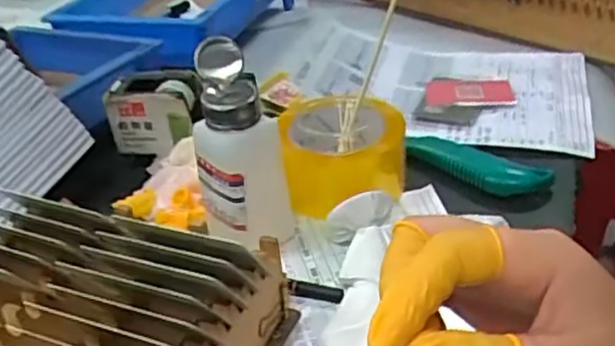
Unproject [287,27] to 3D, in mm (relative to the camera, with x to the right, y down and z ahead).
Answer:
(-26, -186, 845)

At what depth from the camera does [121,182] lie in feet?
1.947

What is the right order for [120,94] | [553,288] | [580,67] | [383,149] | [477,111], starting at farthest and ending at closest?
[580,67] > [477,111] > [120,94] > [383,149] > [553,288]

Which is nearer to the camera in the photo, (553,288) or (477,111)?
(553,288)

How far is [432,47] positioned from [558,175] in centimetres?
26.7

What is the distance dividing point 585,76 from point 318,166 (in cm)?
34.4

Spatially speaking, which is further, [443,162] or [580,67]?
[580,67]

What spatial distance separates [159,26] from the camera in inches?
25.65

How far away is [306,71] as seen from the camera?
0.638 meters

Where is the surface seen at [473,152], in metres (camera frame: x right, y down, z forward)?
(0.140, -0.017, 0.555)

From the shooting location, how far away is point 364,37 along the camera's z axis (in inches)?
30.35

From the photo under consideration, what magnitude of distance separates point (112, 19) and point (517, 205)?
0.434m

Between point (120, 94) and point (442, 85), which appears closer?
point (120, 94)

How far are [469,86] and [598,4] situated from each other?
21.4 cm

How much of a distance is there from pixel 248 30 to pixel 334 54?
0.518 ft

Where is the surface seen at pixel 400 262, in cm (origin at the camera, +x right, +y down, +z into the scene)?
(3.4, 3.3, 24.3)

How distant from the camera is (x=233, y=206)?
0.461 meters

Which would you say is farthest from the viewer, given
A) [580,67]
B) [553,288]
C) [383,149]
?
[580,67]

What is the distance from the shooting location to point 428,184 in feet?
1.794

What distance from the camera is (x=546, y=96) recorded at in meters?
0.662

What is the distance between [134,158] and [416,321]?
0.422m

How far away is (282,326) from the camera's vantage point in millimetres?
404

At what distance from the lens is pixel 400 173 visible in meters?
0.560
